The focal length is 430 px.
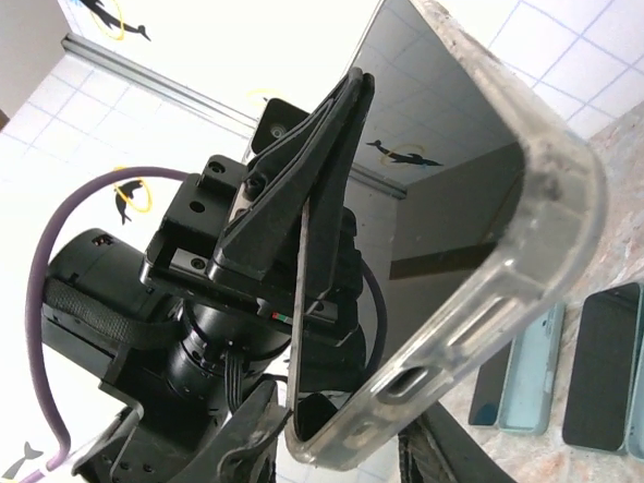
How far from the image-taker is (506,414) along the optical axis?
0.475 m

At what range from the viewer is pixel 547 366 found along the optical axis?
43.6 cm

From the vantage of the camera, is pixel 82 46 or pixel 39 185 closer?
pixel 39 185

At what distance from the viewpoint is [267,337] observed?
19.2 cm

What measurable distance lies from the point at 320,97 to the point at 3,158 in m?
0.627

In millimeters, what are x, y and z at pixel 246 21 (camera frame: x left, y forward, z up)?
(120, 681, 350)

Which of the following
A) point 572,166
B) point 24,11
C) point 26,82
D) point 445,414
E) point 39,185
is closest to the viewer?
point 572,166

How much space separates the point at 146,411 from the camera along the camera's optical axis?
0.231m

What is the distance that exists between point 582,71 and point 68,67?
0.960 metres

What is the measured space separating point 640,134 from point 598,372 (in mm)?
287

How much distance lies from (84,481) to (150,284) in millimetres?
155

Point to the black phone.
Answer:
(414, 147)

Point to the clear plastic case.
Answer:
(545, 191)

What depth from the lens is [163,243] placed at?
0.171 meters

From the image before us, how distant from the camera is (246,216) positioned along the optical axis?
0.156m

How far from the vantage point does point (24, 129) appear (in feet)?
2.812

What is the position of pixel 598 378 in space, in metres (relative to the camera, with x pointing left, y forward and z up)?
(-0.239, 0.359, -0.119)

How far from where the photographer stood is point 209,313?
7.54 inches

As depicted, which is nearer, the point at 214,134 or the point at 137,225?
the point at 137,225
